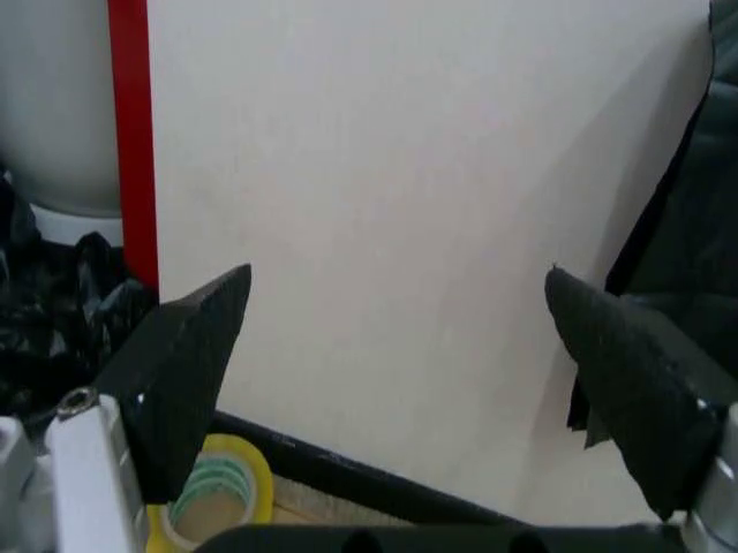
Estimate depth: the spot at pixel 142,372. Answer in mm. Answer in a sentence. The spot at pixel 142,372 sits 80 mm from the camera.
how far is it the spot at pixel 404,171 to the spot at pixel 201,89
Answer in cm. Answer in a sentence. From the spot at pixel 404,171 to the spot at pixel 201,89 it is 22.6 cm.
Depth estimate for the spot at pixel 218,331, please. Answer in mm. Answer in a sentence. Looking through the camera, the spot at pixel 218,331 is about 107 mm away.
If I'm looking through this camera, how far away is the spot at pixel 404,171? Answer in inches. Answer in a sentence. The estimated depth of the spot at pixel 404,171 from the camera is 15.0 in.
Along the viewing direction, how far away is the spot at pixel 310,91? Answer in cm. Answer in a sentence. The range from the camera to the spot at pixel 310,91 is 37.4 cm.
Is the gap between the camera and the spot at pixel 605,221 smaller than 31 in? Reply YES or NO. YES.
